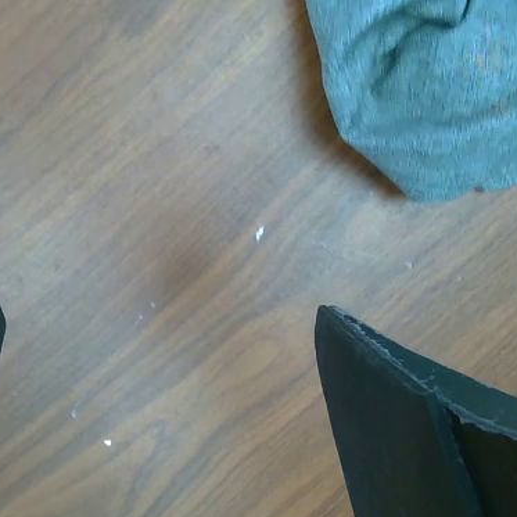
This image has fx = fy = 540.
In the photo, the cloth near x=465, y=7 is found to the right of the gripper.
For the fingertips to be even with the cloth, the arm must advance 173 millimeters.
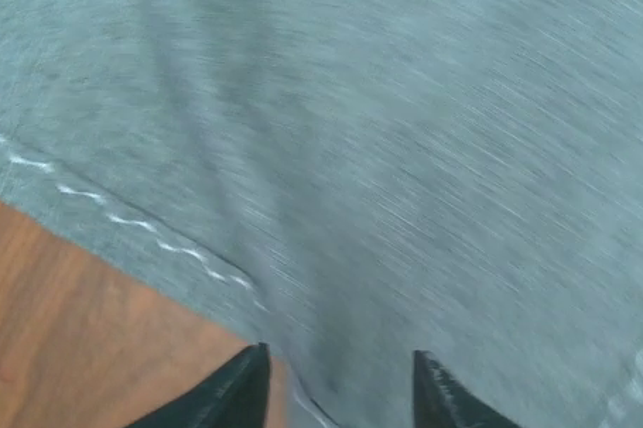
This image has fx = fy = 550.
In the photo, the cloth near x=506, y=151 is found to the right of the gripper.
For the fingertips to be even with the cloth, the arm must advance 104 millimeters.
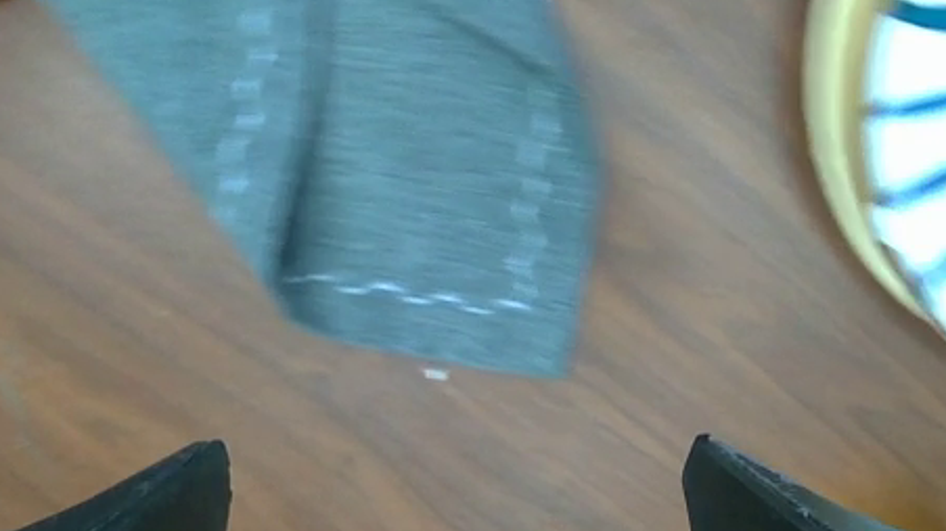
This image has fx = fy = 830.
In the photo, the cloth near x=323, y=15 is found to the left of the gripper.
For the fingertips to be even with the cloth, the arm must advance 186 millimeters.
